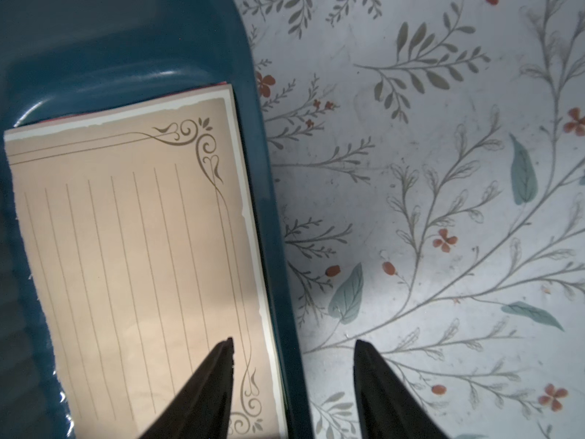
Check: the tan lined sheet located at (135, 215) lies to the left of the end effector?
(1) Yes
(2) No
(1)
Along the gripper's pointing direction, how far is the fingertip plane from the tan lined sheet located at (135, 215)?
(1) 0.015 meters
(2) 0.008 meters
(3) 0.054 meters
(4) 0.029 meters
(3)
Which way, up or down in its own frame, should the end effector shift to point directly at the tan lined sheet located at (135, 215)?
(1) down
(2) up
(2)
